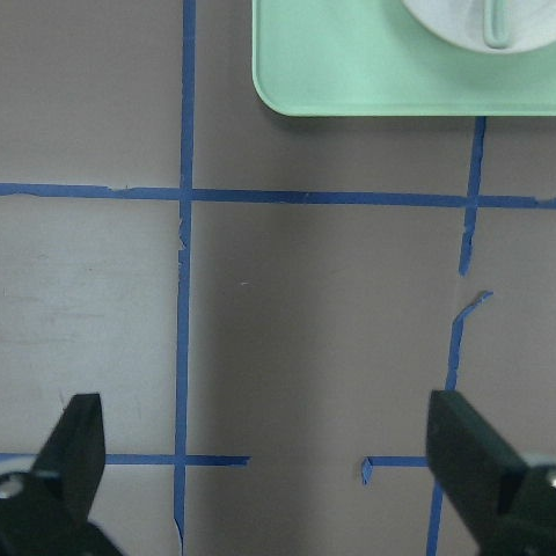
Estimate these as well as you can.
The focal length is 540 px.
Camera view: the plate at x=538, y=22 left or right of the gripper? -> right
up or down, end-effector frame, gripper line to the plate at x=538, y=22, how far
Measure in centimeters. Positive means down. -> -17.6
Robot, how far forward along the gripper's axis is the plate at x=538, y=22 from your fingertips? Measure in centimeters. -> 30.3
